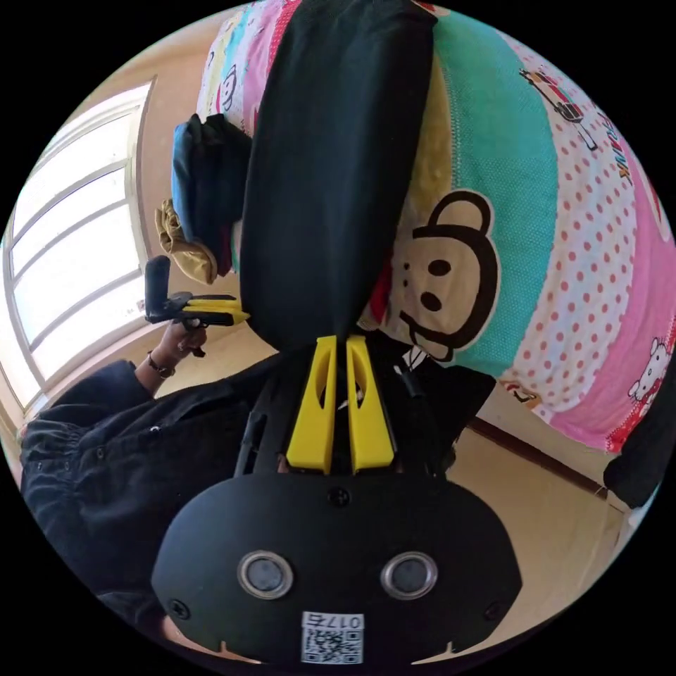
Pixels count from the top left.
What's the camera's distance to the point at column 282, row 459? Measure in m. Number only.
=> 0.059
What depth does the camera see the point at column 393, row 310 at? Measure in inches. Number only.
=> 9.8
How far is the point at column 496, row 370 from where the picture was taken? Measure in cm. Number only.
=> 17.3
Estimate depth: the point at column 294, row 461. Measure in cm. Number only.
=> 5.9
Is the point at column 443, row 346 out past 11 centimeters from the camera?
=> Yes
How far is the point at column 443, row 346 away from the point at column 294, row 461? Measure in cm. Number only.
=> 21.0
